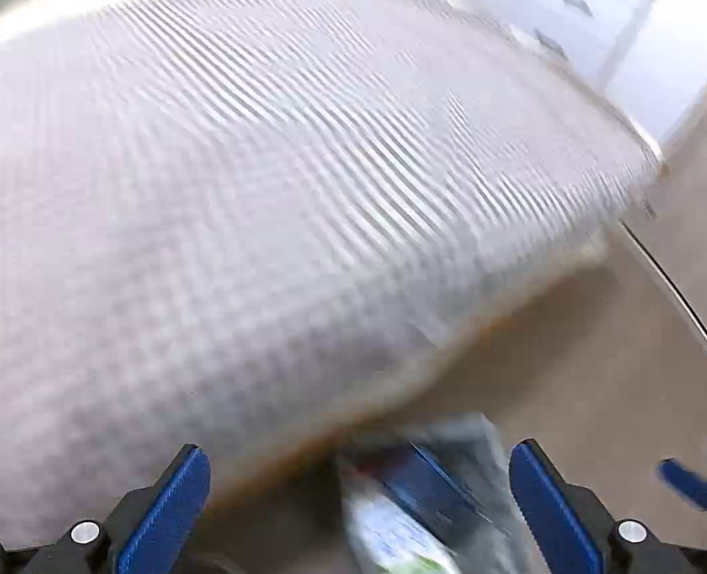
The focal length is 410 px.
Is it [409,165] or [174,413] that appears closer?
[174,413]

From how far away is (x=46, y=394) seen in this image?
0.449 ft

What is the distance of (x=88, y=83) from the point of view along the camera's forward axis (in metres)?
0.291

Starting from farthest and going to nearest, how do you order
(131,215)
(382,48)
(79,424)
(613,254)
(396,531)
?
1. (613,254)
2. (382,48)
3. (396,531)
4. (131,215)
5. (79,424)

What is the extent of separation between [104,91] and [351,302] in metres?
0.294

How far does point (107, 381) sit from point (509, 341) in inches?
34.13

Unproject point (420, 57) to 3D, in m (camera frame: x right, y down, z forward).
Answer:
(0.084, -0.300, 0.468)

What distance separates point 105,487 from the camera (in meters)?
0.140

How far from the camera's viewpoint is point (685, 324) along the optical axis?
1116 millimetres

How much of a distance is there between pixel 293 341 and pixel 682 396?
50.29 inches

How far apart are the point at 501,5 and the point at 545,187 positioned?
1371 millimetres

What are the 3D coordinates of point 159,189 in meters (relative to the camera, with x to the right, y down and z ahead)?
(-0.111, -0.059, 0.215)

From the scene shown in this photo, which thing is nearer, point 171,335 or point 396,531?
point 171,335

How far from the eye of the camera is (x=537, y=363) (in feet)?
2.824

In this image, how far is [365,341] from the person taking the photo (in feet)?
0.729

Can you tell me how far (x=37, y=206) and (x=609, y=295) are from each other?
131.1 centimetres

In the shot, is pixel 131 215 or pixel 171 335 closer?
pixel 171 335

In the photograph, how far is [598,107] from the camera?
591 millimetres

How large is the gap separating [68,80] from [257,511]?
631mm

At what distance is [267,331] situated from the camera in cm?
18.8

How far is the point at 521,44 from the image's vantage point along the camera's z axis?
682 mm

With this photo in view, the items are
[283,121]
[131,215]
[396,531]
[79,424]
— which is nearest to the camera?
[79,424]

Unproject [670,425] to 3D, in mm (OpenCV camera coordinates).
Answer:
(883, 351, 836)
